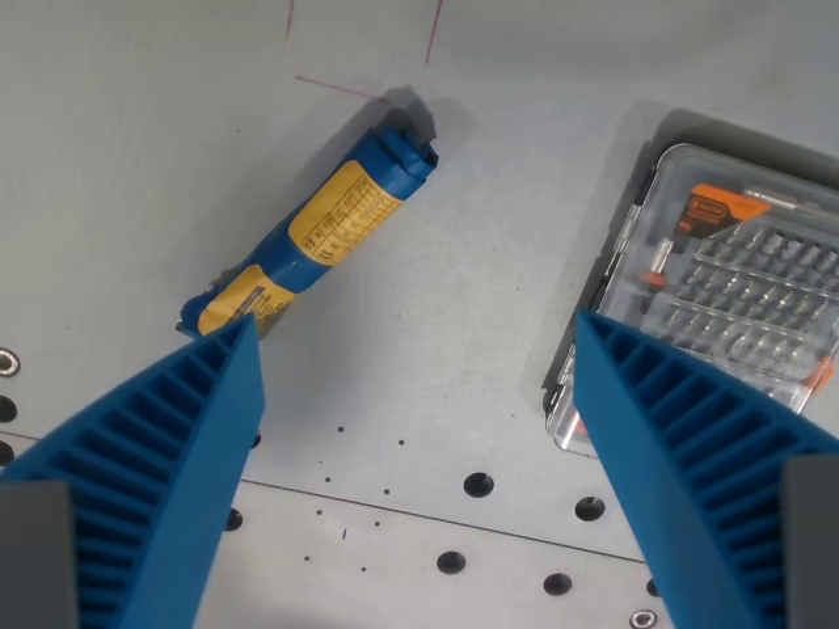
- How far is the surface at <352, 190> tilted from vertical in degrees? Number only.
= 53
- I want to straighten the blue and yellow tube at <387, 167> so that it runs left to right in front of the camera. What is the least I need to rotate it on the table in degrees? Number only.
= 43
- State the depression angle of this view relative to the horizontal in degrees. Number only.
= 64
